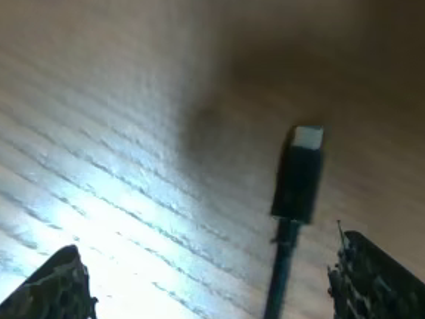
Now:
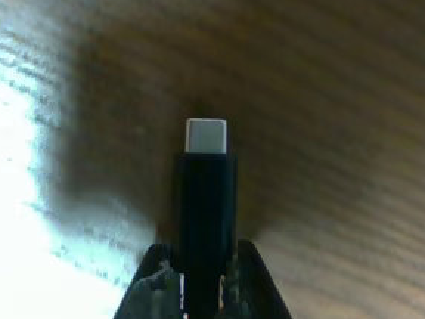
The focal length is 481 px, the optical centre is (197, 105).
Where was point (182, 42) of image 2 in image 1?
[279, 102]
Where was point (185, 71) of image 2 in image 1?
[280, 120]
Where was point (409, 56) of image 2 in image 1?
out of view
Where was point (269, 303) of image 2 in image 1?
on the gripper
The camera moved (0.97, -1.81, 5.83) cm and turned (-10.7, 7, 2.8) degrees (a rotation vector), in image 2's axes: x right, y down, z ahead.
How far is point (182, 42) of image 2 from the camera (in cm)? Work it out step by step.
In image 1: (279, 102)
Lens distortion: small
Without the rotation = (279, 102) rotated by (10.7, -7, -2.8) degrees = (218, 9)
Parallax in x = 218 - 182 = 36 px
Pixels from centre = 218 - 197 = 21 px
Depth = (focal length · move right - pixels from centre · move ahead) / parallax = (481 · 0.97 - 21 · 5.83) / 36 = (466.57 - 122.43) / 36 = 344.14 / 36 = 9.6 cm
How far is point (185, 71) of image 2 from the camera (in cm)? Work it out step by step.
In image 1: (280, 120)
Lens distortion: small
Without the rotation = (280, 120) rotated by (10.7, -7, -2.8) degrees = (219, 27)
Parallax in y = 27 - 71 = -44 px
Pixels from centre = 27 - 105 = -78 px
Depth = (focal length · move down - pixels from centre · move ahead) / parallax = (481 · (-1.81) - (-78) · 5.83) / (-44) = (-870.61 - (-454.74)) / (-44) = -415.87 / (-44) = 9.5 cm
